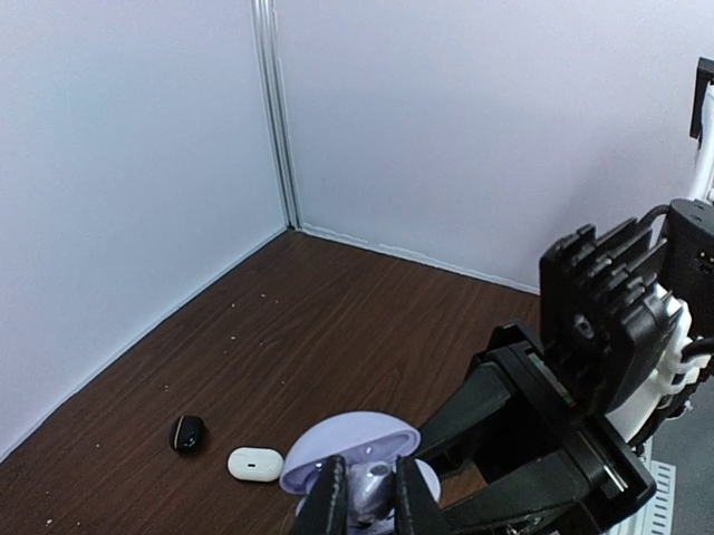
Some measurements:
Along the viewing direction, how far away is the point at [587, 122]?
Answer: 47.6 cm
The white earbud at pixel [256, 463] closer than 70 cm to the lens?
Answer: yes
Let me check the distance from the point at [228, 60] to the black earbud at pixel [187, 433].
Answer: 66.9 cm
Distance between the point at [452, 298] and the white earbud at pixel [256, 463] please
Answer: 40.9 cm
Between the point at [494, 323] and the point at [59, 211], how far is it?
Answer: 70.8 cm
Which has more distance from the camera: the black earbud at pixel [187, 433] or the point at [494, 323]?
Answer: the point at [494, 323]
